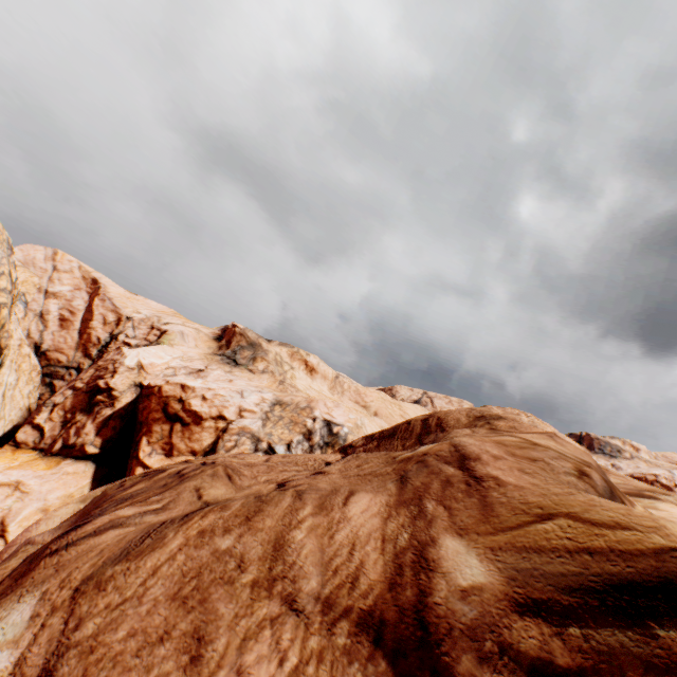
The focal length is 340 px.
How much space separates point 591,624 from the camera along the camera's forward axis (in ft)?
13.0

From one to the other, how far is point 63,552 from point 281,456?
7.87 meters

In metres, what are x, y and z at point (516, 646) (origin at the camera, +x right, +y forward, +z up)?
(2.06, 3.92, -3.57)

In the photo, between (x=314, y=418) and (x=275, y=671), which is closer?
(x=275, y=671)

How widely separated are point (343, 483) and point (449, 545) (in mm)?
2900

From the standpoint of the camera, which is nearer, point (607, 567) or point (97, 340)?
point (607, 567)

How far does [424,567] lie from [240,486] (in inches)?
202

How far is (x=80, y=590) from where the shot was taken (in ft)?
15.6

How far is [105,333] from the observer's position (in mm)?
34844

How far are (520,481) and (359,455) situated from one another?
14.3 ft

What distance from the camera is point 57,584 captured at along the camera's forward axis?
498 centimetres

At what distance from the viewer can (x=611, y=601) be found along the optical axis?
4094mm

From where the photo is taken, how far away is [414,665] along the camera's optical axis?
13.3 feet

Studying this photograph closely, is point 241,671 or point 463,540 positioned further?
point 463,540

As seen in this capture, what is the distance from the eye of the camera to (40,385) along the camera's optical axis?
32.8 m

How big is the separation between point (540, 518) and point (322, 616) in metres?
3.53

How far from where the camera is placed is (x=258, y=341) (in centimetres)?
4016

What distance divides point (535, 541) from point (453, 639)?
1838 millimetres

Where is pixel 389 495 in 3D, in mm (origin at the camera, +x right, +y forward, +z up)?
(1027, 6773, -3143)

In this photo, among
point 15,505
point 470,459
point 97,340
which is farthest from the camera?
point 97,340

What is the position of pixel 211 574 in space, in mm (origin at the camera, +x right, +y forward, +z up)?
(-1809, 4805, -3356)

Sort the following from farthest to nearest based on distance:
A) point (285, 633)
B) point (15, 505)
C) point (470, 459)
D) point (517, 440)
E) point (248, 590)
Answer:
point (15, 505), point (517, 440), point (470, 459), point (248, 590), point (285, 633)

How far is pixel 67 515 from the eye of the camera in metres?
12.8
